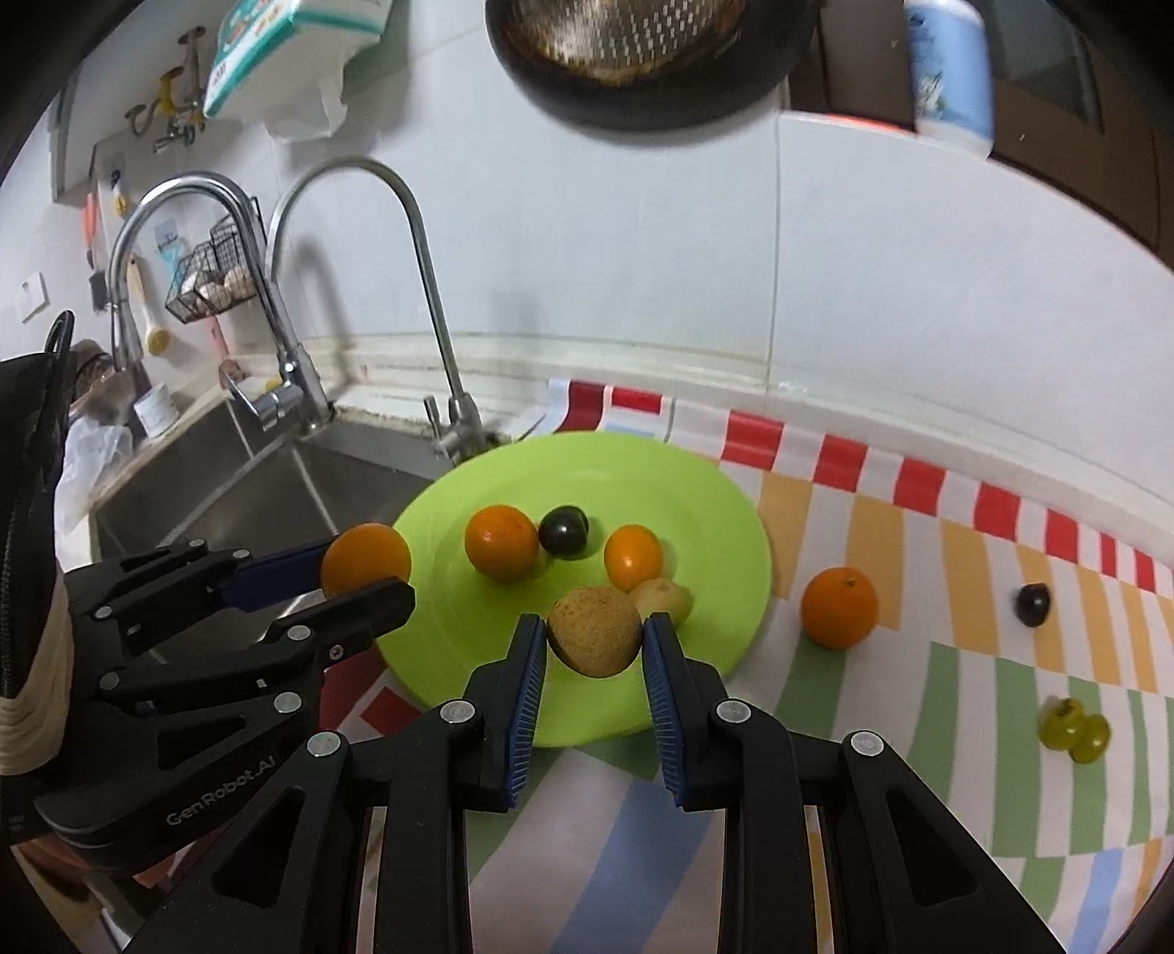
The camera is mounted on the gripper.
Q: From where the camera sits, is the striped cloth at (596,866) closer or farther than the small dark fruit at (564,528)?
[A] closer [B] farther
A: A
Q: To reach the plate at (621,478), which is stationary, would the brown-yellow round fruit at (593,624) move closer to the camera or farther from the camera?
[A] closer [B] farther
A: B
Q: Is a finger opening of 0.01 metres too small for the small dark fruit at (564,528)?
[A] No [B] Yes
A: B
